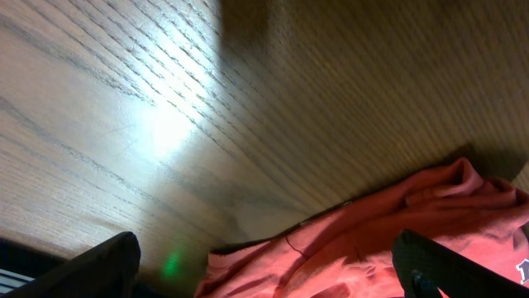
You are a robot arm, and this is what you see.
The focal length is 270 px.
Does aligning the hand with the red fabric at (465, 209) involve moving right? yes
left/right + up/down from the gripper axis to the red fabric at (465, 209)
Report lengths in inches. 5.0 in to the right; 1.4 in down
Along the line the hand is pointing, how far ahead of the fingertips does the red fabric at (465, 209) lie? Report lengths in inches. 2.5 in
